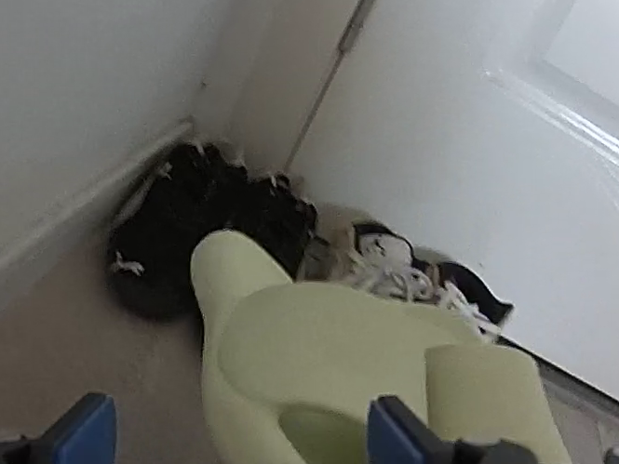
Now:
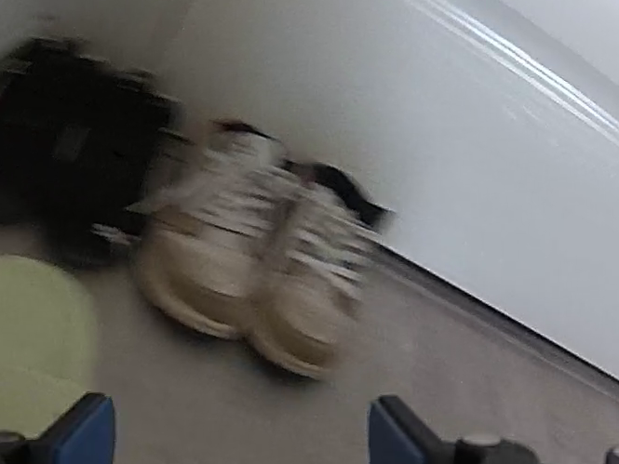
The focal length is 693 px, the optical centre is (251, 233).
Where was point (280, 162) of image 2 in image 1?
[410, 261]
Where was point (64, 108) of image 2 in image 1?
[210, 211]
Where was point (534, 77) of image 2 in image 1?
out of view
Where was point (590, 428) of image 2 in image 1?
out of view
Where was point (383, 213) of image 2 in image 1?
[505, 308]
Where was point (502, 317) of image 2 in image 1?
[611, 401]
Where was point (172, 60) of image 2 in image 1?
[304, 163]
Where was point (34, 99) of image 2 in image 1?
[182, 202]
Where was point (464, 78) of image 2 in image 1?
[576, 176]
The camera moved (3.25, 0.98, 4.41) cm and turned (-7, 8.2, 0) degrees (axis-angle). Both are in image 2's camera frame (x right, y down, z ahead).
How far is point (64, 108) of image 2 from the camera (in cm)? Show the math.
In image 1: (210, 211)
Lens distortion: too large to triangulate
Depth: about 55.9 cm
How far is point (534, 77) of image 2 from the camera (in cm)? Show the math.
In image 1: out of view, so can't triangulate
Depth: about 64.1 cm
